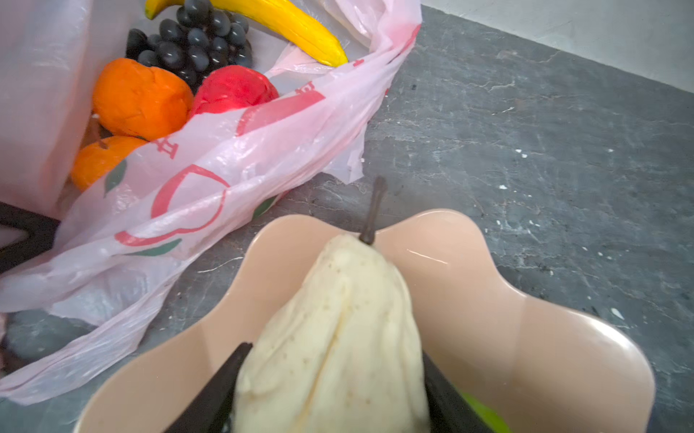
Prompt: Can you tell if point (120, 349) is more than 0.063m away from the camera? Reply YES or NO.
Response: YES

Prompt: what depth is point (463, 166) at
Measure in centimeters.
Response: 24.0cm

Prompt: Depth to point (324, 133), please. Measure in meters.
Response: 0.134m

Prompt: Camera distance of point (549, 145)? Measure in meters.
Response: 0.262m

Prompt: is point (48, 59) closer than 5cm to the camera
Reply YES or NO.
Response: NO

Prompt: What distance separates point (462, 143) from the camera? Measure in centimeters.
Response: 25.3cm

